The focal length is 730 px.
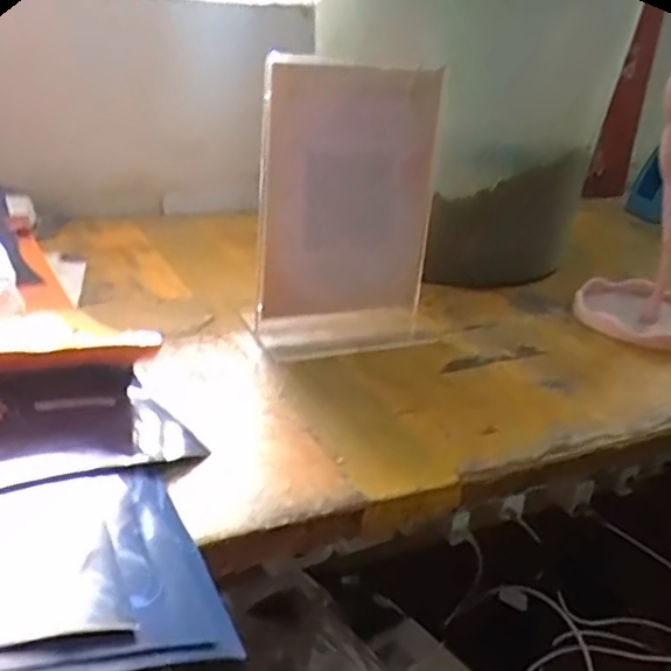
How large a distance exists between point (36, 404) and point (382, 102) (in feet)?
0.752

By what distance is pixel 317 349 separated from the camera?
0.413 metres

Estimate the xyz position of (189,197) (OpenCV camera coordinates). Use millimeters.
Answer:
(-124, -117, 622)

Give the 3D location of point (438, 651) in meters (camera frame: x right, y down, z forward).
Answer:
(0.086, 0.265, 0.612)

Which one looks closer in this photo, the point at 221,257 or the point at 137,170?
the point at 221,257

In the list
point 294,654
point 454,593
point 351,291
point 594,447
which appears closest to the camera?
point 594,447

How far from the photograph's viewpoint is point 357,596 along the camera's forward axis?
30.32 inches

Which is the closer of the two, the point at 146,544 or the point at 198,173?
the point at 146,544

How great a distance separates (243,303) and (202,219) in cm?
18.8

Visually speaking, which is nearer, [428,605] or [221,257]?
[221,257]

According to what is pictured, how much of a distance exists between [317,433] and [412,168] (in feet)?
0.552

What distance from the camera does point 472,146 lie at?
23.88 inches

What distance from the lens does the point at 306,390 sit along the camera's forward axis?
14.63 inches

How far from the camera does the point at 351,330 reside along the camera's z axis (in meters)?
0.431

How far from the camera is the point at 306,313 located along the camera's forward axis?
42.1 centimetres

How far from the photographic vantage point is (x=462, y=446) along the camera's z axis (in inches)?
13.13

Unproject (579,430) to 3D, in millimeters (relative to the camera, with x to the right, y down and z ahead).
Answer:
(118, 46, 354)

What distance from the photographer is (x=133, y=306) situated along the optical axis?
44.5 centimetres

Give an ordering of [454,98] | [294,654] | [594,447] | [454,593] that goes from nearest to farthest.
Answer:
1. [594,447]
2. [294,654]
3. [454,98]
4. [454,593]

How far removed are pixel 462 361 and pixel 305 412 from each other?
0.113 metres

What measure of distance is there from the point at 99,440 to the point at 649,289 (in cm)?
38.3

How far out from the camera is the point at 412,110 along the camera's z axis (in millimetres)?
393

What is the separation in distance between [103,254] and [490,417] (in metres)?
0.309
